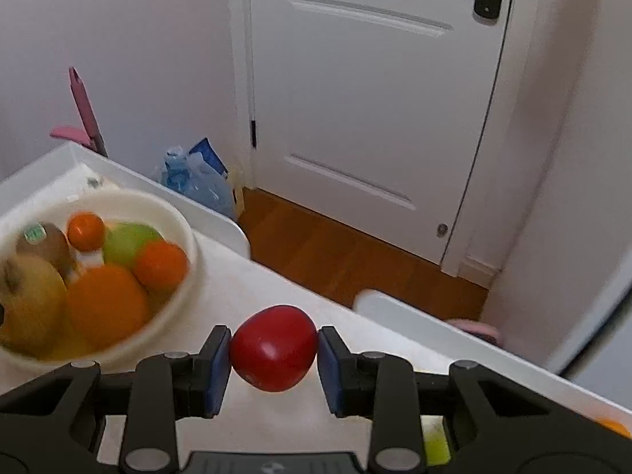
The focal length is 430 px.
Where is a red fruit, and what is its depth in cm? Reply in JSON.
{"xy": [272, 349], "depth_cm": 12.2}
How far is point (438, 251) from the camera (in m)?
1.314
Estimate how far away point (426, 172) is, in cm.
117.5
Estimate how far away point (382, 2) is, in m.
0.947
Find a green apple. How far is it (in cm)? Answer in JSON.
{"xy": [124, 241], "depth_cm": 31.4}
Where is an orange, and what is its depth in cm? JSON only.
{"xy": [108, 306], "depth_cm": 27.1}
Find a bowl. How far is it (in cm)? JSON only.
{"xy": [124, 205], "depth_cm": 39.0}
